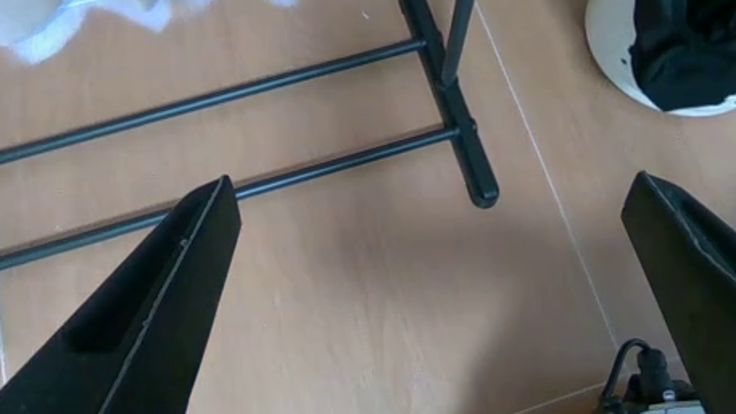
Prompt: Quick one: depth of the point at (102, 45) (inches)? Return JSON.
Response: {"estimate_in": 35.2}

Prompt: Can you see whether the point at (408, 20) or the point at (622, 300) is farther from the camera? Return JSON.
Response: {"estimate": "point at (408, 20)"}

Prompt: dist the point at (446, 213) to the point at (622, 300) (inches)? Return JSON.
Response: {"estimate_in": 11.1}

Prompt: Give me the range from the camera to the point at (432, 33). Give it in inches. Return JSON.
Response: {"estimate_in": 33.3}

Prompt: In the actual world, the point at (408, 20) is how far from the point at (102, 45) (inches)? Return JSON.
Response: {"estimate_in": 19.9}

